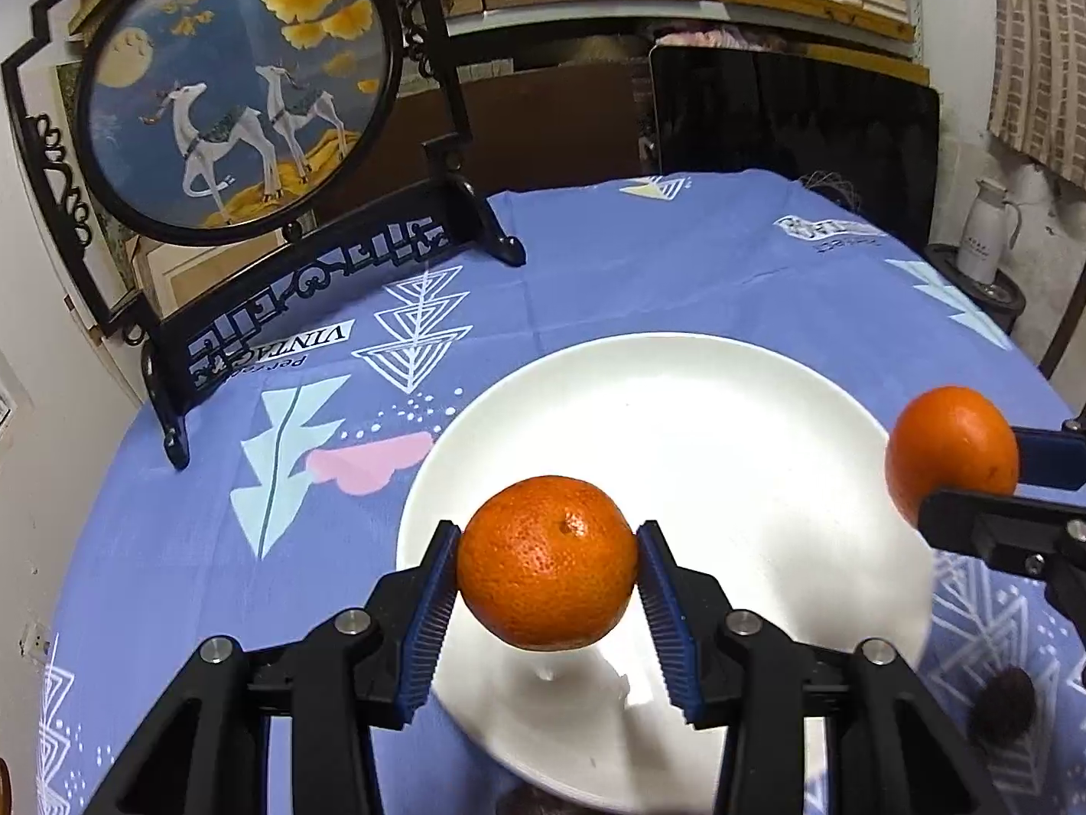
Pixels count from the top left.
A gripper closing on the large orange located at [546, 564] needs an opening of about 0.042m.
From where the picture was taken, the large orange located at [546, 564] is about 0.098m away.
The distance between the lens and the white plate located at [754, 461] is 0.242m.
